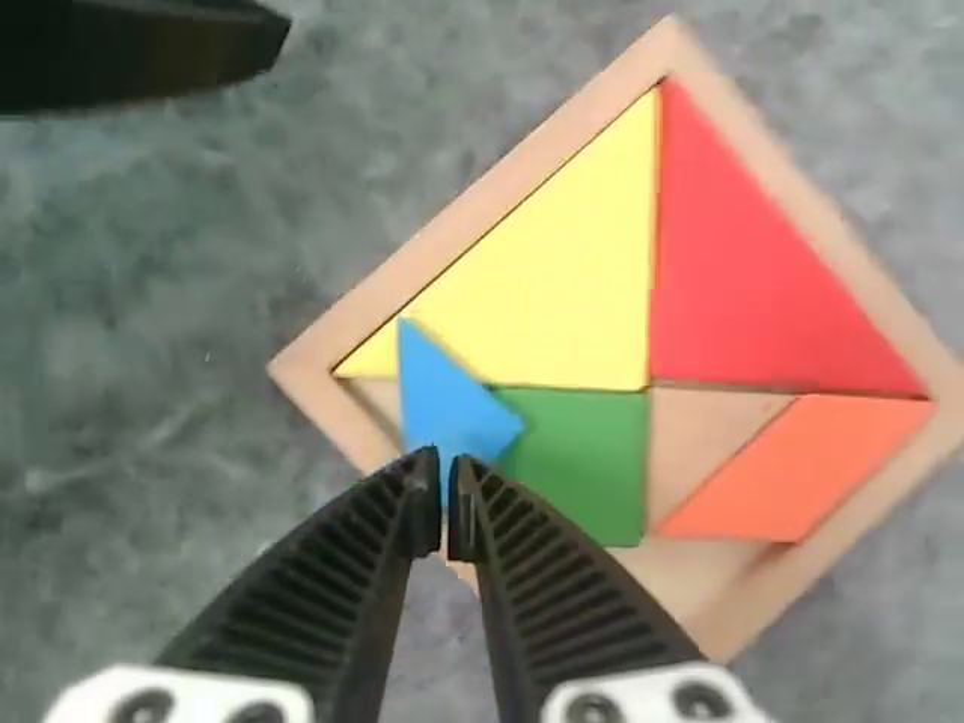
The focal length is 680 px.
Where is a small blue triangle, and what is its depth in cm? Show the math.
Pixel: (449, 413)
Edges: (404, 439), (465, 371)
Apparent span = sqrt((465 - 404)^2 + (439 - 371)^2) = 91 px
True span: about 2.0 cm
Distance from the camera = focal length * true span / apparent span = 680 * 2.0 / 91 = 14.9 cm
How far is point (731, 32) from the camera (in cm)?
16.8
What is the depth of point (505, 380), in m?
0.15
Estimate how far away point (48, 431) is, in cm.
15.5
